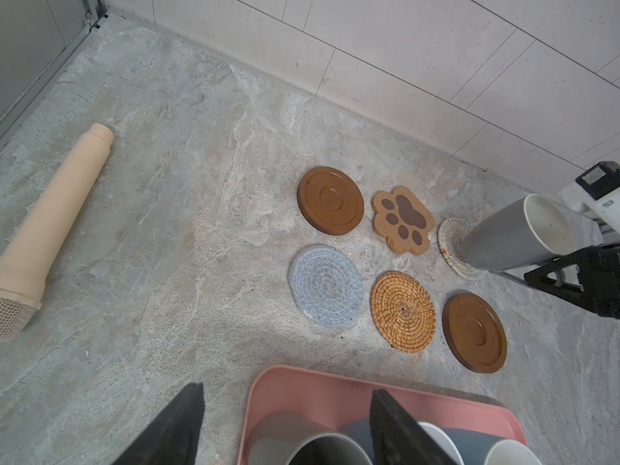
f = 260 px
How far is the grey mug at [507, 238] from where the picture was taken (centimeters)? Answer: 37.5
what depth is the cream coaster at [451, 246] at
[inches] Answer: 18.6
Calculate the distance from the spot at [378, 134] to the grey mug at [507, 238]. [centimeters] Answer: 27.8
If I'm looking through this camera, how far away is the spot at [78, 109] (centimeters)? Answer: 32.7
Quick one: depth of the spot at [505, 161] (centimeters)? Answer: 62.7
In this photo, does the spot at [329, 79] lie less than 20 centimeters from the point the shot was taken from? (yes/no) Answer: no
